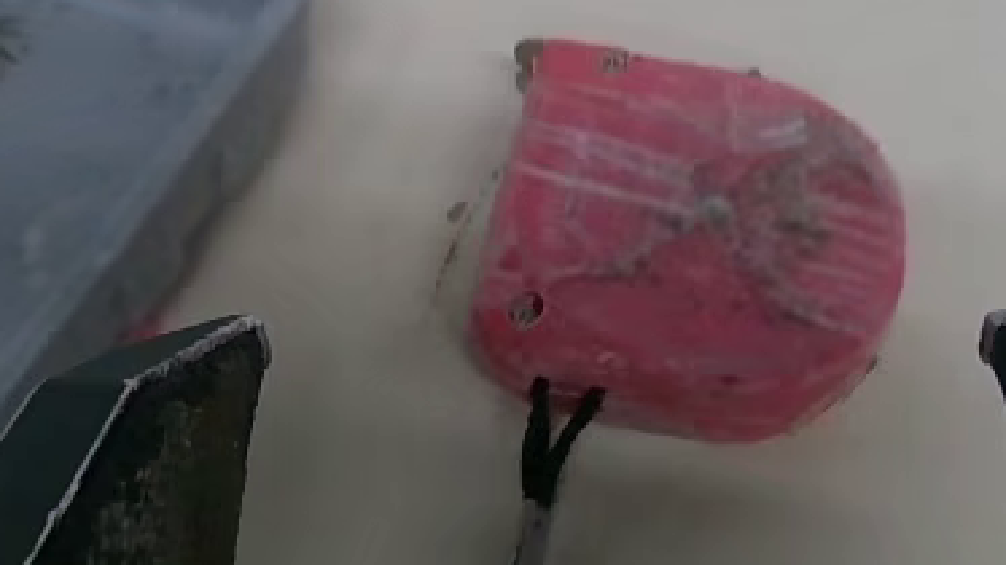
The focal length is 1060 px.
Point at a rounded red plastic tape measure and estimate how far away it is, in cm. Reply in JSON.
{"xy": [698, 248], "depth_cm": 14.6}
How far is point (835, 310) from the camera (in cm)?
14.1
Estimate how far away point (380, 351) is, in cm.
14.7
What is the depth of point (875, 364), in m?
0.149
